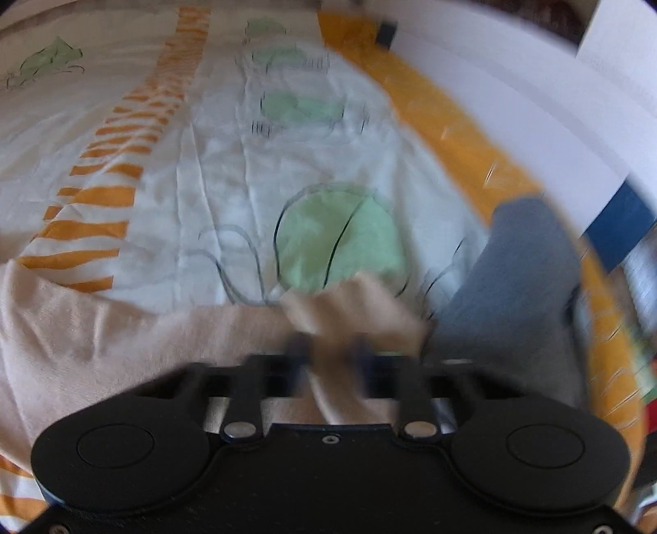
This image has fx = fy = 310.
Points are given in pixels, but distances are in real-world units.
Query: I'd like to know the distance between the spot at pixel 381,319 and the spot at pixel 103,367. Reply in plain English.
Result: Taking depth into account, the spot at pixel 381,319 and the spot at pixel 103,367 are 15.6 centimetres apart.
Query: Of the spot at pixel 103,367 and the spot at pixel 79,279, which one is farther from the camera? Reply in plain English.
Result: Of the spot at pixel 79,279 and the spot at pixel 103,367, the one farther from the camera is the spot at pixel 79,279.
Query: How far away does the spot at pixel 482,85 sit from the point where this was shot? Reply in plain English.
Result: The spot at pixel 482,85 has a depth from the camera of 44.5 centimetres.
Query: what is distance of the spot at pixel 337,177 to the camera
Reply in plain English.
Result: The distance between the lens and the spot at pixel 337,177 is 27.8 centimetres.
Query: Compare the spot at pixel 257,15 with the spot at pixel 248,334: which one is closer to the camera? Reply in plain English.
Result: Of the spot at pixel 257,15 and the spot at pixel 248,334, the one in front from the camera's view is the spot at pixel 248,334.
Query: What distance is there between the spot at pixel 482,85 and the spot at pixel 248,334? Reply in plain English.
Result: A straight line from the spot at pixel 482,85 to the spot at pixel 248,334 would be 57.7 centimetres long.
